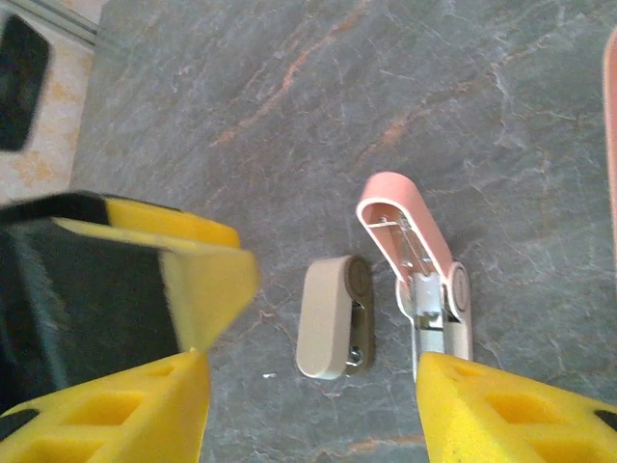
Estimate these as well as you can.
**Quick one: point (42, 352) or the stapler at (417, 253), which is farther out from the camera?
[A] the stapler at (417, 253)
[B] point (42, 352)**
A

**Roughly how far is the stapler at (417, 253) from point (42, 352) in the actual scene?
[A] 26.0 cm
[B] 14.1 cm**
B

**Point (591, 256) — depth?
[A] 15.6 cm
[B] 9.6 cm**
A

**I'm trying to tell which is farther from the camera, point (190, 191) or point (147, 329).
[A] point (147, 329)
[B] point (190, 191)**
B

**Camera-to-point (533, 83) range?
[A] 7.4 cm
[B] 4.7 cm
[C] 18.2 cm
[D] 11.6 cm**
C

**What distance separates point (147, 329) from point (325, 421)?
[A] 15.4 cm
[B] 27.9 cm**
A

**What depth does the camera see point (325, 421) at?
[A] 22.1 cm
[B] 44.9 cm**
A

**i need the depth for point (311, 204)
[A] 7.6 cm
[B] 14.0 cm
[C] 25.7 cm
[D] 4.1 cm**
C

